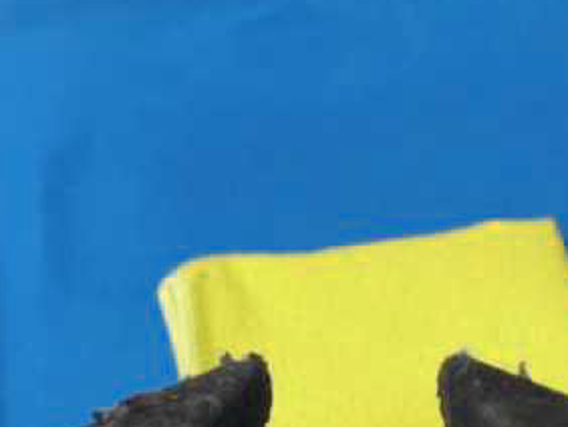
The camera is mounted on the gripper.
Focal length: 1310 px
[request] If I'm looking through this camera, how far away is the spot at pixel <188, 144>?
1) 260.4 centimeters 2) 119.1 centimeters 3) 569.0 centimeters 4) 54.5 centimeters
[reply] 4
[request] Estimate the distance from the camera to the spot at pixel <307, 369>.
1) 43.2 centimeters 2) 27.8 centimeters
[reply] 1
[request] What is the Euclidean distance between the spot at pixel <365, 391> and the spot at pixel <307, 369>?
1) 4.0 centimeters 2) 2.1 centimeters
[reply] 2
